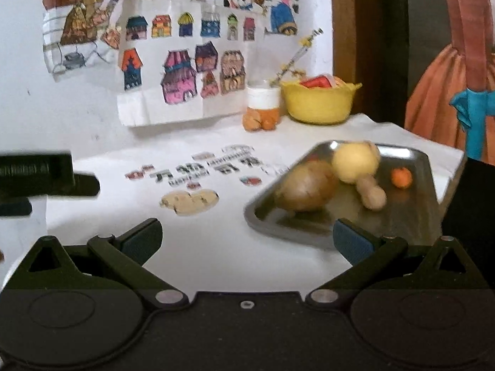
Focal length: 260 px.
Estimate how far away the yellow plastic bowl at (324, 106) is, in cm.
64.6
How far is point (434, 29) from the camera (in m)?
0.60
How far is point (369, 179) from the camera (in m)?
0.29
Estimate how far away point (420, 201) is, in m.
0.26
